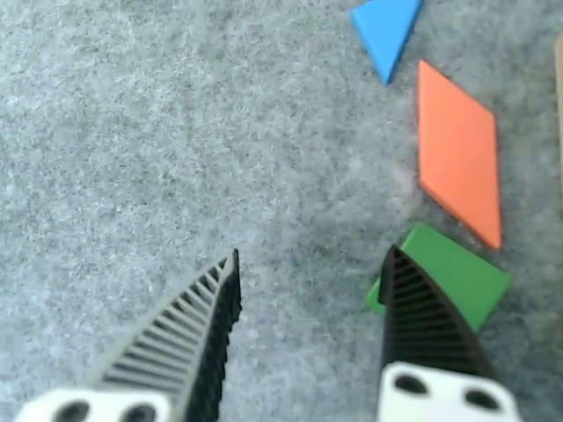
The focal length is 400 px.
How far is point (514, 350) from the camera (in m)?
0.138
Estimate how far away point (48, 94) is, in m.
0.198
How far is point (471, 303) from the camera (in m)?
0.135
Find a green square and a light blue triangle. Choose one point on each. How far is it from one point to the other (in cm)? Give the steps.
Green square: at (473, 285), depth ≈ 13.5 cm
Light blue triangle: at (383, 22), depth ≈ 15.9 cm
Gap across the image ≈ 10.3 cm
Depth gap = 15.9 - 13.5 = 2.4 cm
Distance = sqrt(gap across the image^2 + depth gap^2) = sqrt(10.3^2 + 2.4^2) = 10.6 cm
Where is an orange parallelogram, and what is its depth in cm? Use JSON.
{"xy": [458, 167], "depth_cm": 14.3}
